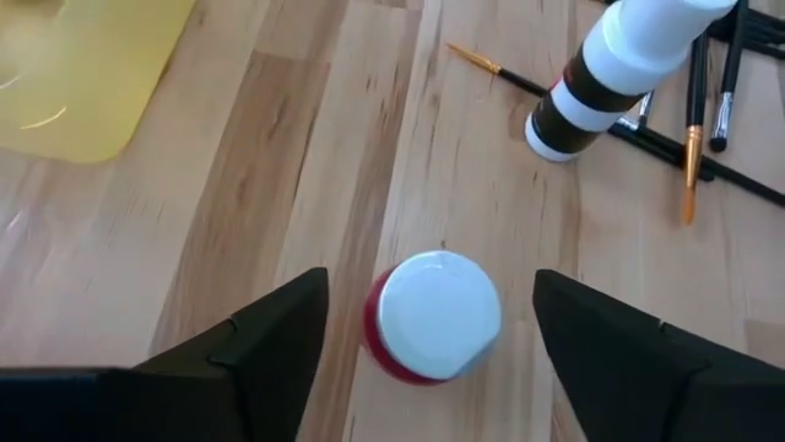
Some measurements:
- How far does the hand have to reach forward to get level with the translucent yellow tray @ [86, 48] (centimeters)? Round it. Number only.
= 7
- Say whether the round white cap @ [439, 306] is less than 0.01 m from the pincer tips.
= No
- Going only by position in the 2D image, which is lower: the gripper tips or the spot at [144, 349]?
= The spot at [144, 349]
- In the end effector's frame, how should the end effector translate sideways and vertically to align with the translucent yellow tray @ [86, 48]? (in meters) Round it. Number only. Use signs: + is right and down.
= -0.13, -0.07
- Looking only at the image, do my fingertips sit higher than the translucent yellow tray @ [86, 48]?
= No
